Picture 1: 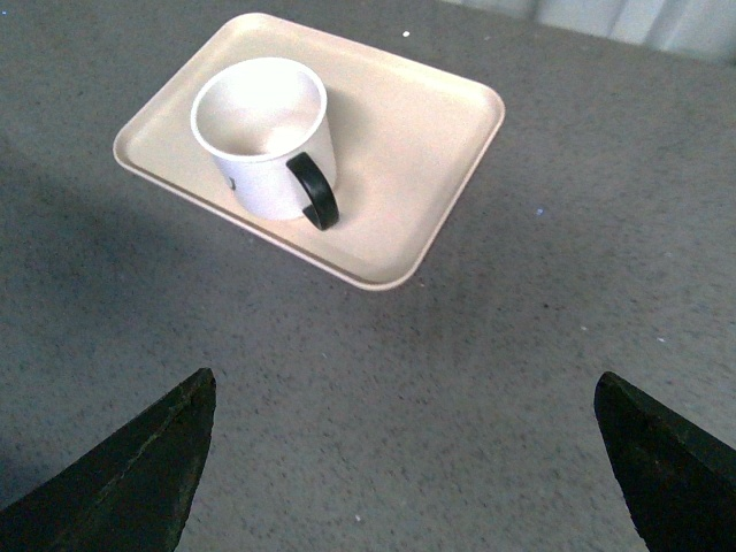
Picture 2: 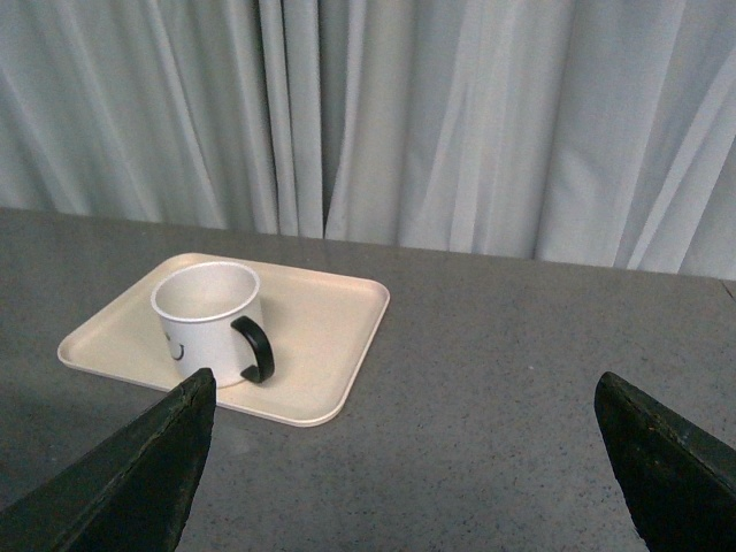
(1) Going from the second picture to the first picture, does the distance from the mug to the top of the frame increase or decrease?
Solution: decrease
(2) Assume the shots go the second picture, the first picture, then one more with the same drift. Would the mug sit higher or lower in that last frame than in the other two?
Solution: higher
